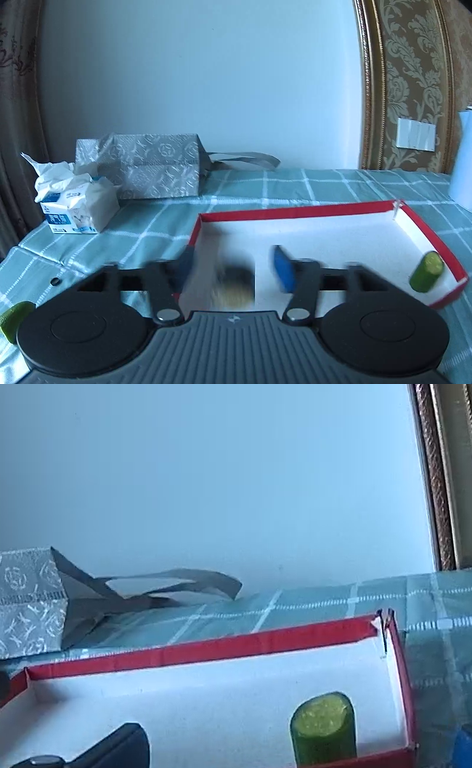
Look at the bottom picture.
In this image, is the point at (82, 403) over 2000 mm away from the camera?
no

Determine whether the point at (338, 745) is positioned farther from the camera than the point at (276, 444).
no

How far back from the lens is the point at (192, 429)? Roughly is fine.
approx. 796 mm

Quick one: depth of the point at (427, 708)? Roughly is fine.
approx. 308 mm

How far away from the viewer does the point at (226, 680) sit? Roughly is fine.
approx. 410 mm

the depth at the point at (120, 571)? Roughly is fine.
approx. 884 mm

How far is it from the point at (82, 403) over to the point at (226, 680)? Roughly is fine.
approx. 612 mm

